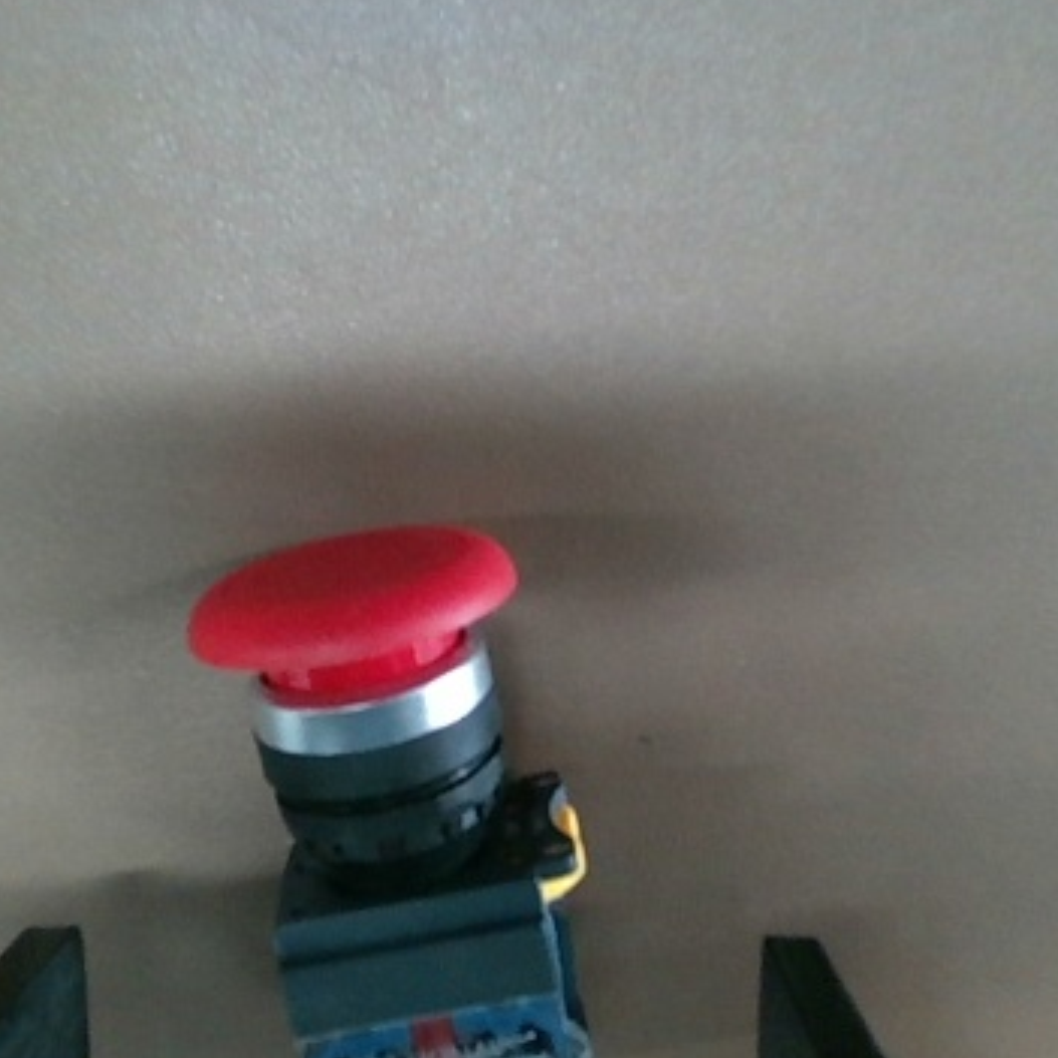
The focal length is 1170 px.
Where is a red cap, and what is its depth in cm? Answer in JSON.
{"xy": [345, 619], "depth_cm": 13.1}
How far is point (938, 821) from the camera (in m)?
0.166
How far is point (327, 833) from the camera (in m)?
0.137
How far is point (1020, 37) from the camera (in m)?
0.144
